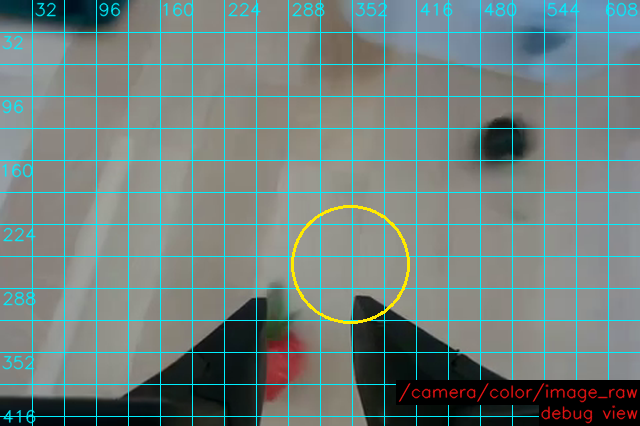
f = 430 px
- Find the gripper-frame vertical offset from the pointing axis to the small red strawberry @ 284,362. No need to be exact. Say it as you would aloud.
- Down: six centimetres
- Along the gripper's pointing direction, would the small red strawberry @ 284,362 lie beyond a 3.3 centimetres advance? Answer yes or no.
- Yes
